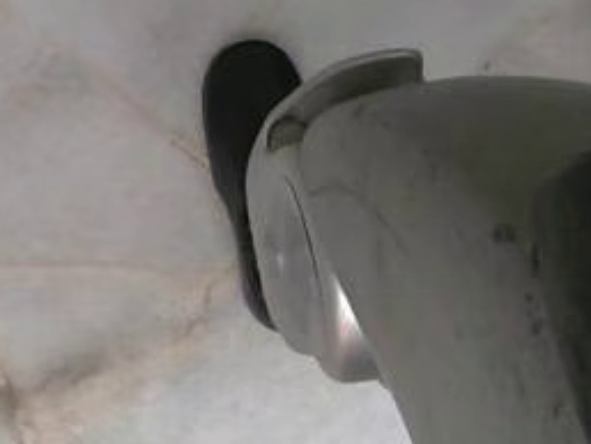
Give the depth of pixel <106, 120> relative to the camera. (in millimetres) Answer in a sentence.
The range from the camera to pixel <106, 120> is 587 millimetres.
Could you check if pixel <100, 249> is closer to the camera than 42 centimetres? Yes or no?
no
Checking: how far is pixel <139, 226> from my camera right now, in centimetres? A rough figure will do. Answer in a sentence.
Looking through the camera, pixel <139, 226> is about 60 centimetres away.
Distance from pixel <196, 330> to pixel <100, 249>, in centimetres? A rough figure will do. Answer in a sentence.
Between pixel <100, 249> and pixel <196, 330>, the distance is 8 centimetres.
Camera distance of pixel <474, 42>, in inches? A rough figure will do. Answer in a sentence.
Pixel <474, 42> is at a depth of 24 inches.
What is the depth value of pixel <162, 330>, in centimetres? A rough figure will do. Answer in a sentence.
Relative to the camera, pixel <162, 330> sits at a depth of 62 centimetres.
